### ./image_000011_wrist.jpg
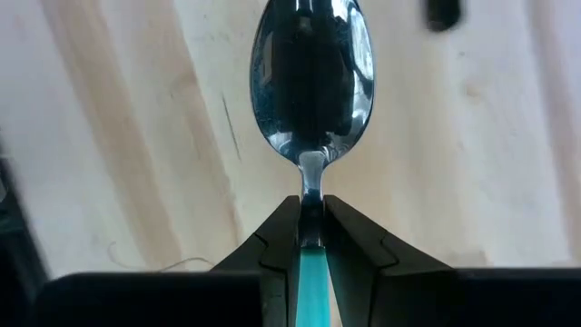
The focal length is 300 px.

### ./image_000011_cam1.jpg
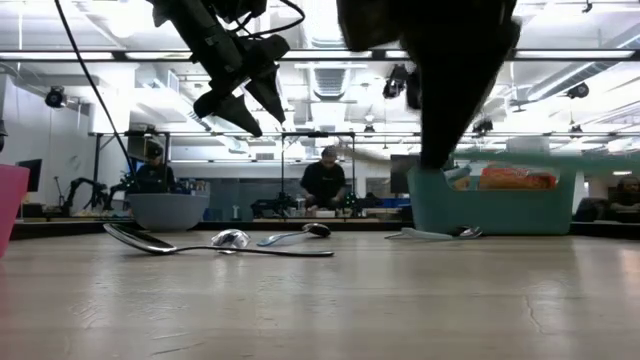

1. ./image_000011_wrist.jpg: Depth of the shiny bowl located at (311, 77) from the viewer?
8.9 centimetres
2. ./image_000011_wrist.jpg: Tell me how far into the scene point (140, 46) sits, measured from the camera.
16.9 centimetres
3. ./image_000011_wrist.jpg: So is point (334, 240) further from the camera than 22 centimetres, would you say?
no
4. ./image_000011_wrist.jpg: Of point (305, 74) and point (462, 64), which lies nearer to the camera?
point (305, 74)
